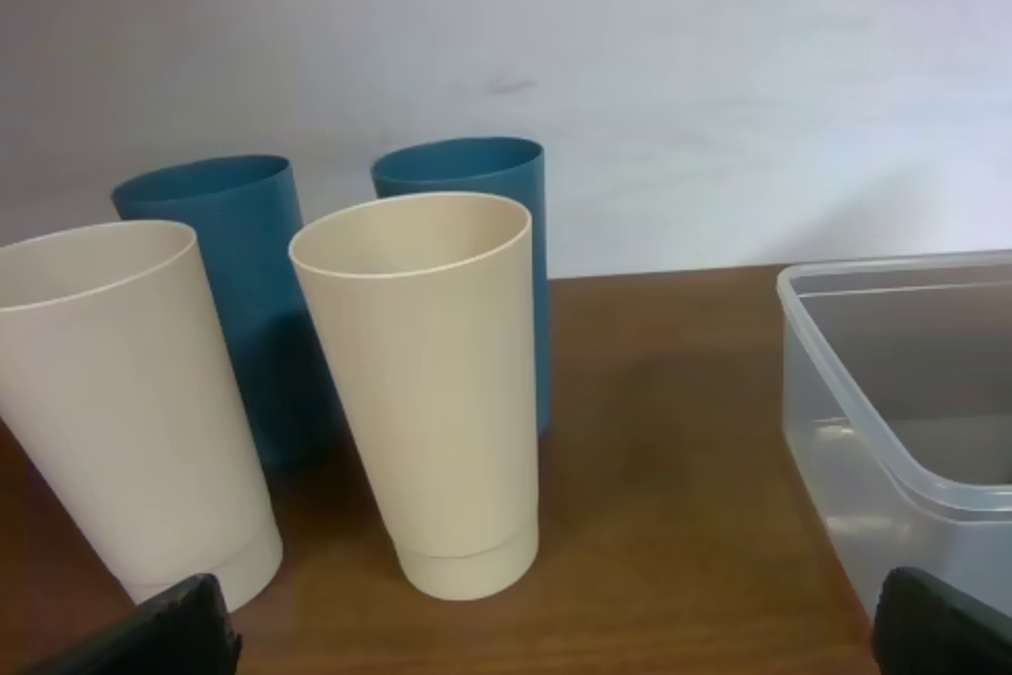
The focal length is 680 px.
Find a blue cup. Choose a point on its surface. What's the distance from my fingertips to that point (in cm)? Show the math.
Where the fingertips would meet: at (555, 607), depth ≈ 9.5 cm
Blue cup: at (229, 194), depth ≈ 32.4 cm
Ahead = object depth − fingertip depth = 32.4 − 9.5 = 22.9 cm
Right of the fingertips ≈ -16.0 cm
Down from the fingertips ≈ -11.8 cm
Total distance = √(ahead² + right² + down²) = √(22.9² + (-16.0)² + (-11.8)²) = 30.3 cm
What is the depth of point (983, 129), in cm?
55.7
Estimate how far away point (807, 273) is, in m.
0.35
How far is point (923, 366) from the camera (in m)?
0.38
